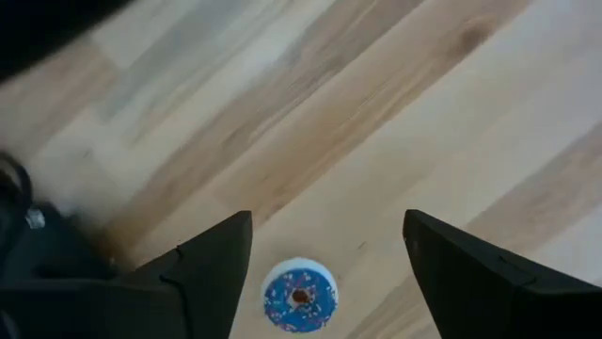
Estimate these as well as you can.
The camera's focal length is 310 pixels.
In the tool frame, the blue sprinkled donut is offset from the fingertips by 1 cm to the left, 9 cm down and 8 cm forward.
